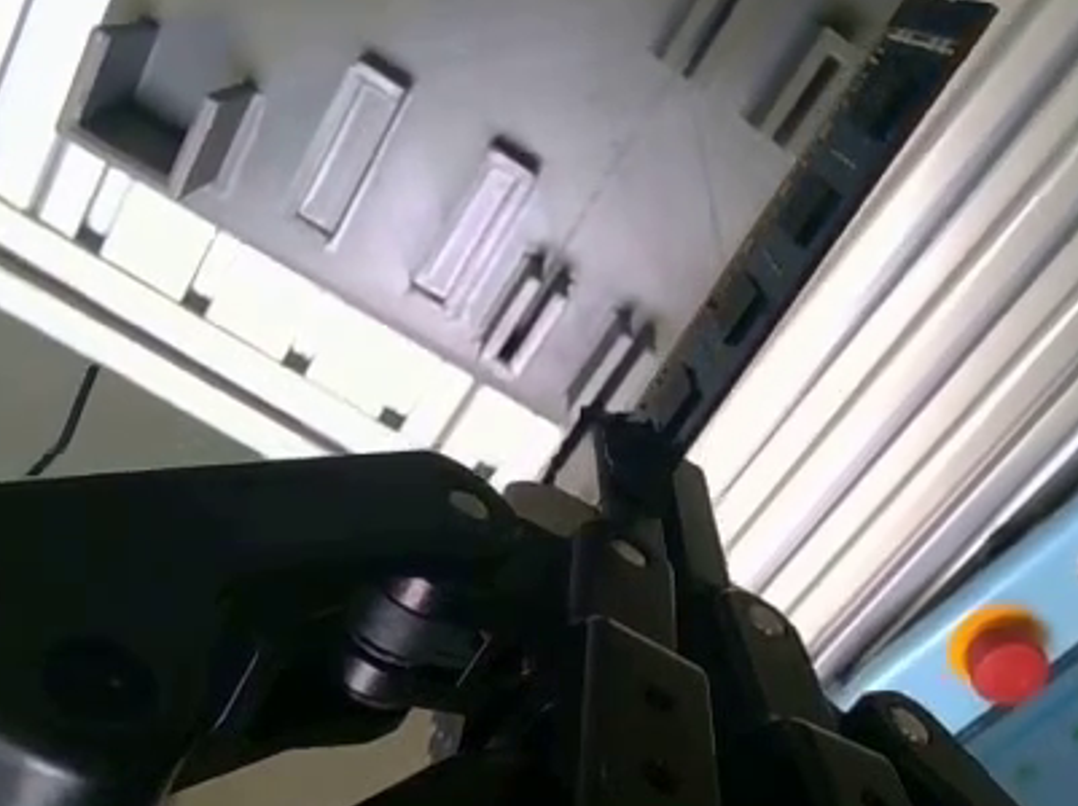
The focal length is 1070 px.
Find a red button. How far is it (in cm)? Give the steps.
Position in the image: (1006, 659)
Edges: (994, 626), (1020, 703)
Span in the image = sqrt((1020 - 994)^2 + (703 - 626)^2) = 81 px
Actual span: about 3.0 cm
Distance = focal length * actual span / span in the image = 1070 * 3.0 / 81 = 39.6 cm
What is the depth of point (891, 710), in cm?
11.6
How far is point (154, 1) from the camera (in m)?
0.324
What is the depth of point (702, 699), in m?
0.096
